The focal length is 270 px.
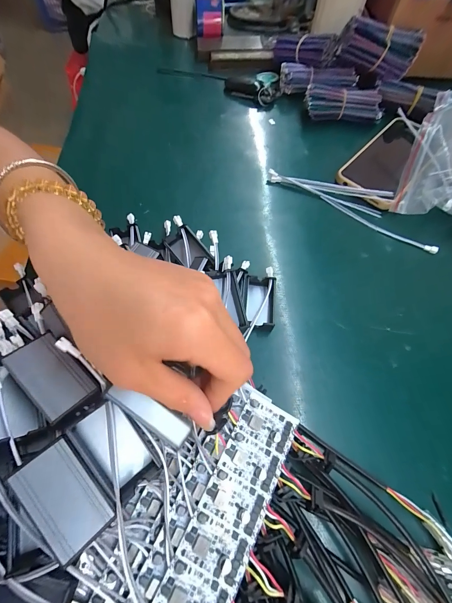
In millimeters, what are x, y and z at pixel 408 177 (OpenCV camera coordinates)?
(218, -148, 327)

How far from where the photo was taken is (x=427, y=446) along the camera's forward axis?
228 millimetres

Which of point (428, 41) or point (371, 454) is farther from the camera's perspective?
point (428, 41)

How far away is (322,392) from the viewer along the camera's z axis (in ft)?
0.81

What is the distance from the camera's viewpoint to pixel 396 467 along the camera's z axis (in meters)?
0.22

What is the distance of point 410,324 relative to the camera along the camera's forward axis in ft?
0.92

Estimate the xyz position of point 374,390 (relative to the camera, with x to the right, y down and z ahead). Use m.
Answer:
(0.134, 0.080, 0.247)

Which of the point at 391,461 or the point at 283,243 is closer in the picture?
the point at 391,461

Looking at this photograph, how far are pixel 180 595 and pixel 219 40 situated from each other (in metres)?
0.66

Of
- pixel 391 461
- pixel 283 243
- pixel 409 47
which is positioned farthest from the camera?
pixel 409 47

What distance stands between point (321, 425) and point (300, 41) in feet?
1.71

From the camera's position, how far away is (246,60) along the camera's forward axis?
459 mm

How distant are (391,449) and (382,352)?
82 millimetres

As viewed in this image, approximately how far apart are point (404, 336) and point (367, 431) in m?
0.10

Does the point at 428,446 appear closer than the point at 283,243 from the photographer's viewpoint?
Yes

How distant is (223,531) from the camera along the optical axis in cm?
16.4

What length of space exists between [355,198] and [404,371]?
0.694ft

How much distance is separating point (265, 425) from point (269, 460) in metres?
0.02

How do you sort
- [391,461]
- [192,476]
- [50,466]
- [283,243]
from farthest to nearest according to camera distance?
[283,243]
[391,461]
[192,476]
[50,466]

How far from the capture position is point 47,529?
5.26 inches

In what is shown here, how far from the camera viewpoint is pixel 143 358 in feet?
0.42

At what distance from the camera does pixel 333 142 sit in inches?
15.28

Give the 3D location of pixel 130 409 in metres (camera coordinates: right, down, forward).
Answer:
(-0.051, 0.058, 0.147)
